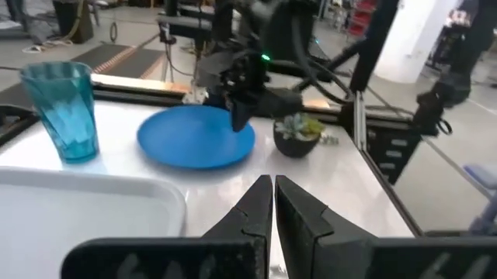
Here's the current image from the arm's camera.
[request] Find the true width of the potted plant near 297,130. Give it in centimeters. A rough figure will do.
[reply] 10 cm.
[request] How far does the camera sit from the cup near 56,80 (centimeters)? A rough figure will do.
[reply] 37 cm.
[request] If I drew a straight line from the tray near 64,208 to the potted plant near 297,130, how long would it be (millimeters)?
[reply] 405 mm.
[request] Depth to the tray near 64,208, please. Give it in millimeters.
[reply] 357 mm.
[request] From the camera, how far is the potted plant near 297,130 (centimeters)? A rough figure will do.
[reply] 50 cm.
